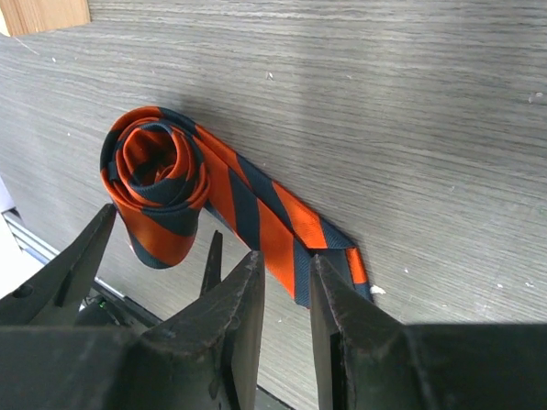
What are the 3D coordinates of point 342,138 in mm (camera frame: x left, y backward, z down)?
(-34, -190, -32)

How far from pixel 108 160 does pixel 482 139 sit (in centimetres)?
19.3

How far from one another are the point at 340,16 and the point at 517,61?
0.230 feet

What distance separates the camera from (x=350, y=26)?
16.2 centimetres

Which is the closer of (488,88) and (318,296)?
(318,296)

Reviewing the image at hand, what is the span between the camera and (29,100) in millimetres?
398

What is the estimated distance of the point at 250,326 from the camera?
9.9 cm

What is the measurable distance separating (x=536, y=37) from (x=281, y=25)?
0.340 feet

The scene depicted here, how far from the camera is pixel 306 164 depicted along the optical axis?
0.697 feet

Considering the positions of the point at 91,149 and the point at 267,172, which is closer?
the point at 267,172

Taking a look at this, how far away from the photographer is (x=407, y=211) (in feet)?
0.61

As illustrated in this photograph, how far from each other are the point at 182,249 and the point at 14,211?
0.59 meters

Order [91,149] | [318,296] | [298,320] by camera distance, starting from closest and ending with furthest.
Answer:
[318,296], [298,320], [91,149]

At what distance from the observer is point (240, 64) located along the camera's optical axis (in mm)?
209

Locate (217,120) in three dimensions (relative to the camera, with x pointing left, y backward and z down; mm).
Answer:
(33, -241, -50)

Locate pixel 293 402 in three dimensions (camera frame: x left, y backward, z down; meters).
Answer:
(-0.019, -0.360, 0.182)

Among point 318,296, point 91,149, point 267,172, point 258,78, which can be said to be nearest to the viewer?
point 318,296

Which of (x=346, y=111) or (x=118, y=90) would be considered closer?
(x=346, y=111)

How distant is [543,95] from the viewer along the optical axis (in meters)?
0.13

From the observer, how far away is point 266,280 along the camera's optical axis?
0.29 m

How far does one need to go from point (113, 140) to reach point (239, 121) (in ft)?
0.25

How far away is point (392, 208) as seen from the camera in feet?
0.63

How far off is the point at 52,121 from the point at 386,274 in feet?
1.13
